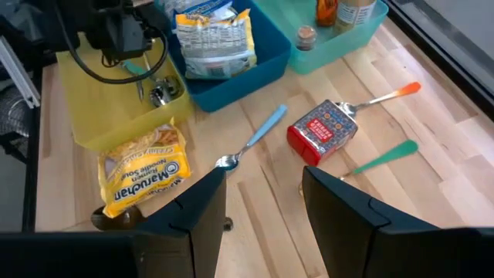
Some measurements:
Question: Please say distance from gripper finger tip until the spoon at pixel (230, 163). (Unit: cm) A rough figure will do. Don't use digits.
Answer: Twenty-eight centimetres.

Question: my fingertips and the yellow noodle packet at pixel (143, 167), less than 60 centimetres apart?
Answer: Yes.

